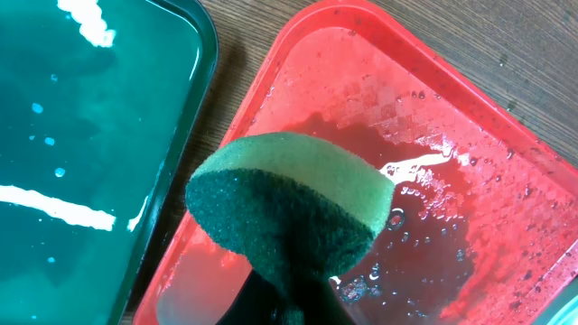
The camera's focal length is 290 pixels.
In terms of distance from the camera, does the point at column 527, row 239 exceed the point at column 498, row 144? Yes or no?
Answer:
yes
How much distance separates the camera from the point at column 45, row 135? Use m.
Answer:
0.167 m
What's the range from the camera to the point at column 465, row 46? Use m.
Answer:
0.210 m
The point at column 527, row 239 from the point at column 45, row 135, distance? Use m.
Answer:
0.420 m
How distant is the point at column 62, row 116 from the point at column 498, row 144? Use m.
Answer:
0.317 m
